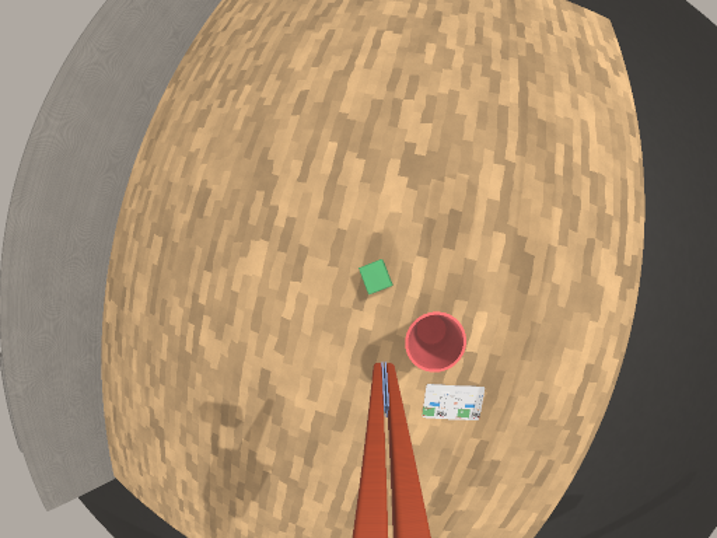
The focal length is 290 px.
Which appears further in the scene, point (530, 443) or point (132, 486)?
point (132, 486)

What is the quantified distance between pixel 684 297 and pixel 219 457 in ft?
7.272

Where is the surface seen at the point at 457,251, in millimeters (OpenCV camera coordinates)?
(136, -24, 386)

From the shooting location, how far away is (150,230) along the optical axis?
504mm

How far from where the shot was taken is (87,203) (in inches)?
17.29

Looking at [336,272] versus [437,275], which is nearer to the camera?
[437,275]

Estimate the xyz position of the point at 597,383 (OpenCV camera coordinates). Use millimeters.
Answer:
(376, 180, 326)

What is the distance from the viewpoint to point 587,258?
1.129 feet

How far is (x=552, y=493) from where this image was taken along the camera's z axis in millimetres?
320

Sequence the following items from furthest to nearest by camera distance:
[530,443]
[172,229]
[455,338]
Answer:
[172,229] > [530,443] > [455,338]

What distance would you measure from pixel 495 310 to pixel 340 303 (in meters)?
0.218

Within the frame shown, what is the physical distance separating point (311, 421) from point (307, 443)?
0.149 ft

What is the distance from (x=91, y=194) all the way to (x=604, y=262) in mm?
993

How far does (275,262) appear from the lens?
0.438 m

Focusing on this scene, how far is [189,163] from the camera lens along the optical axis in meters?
0.493

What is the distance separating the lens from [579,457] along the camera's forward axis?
1.043 ft

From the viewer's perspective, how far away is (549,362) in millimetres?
348

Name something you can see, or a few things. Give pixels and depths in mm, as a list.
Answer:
- cup (436,342): 380 mm
- block (376,276): 380 mm
- card (453,402): 372 mm
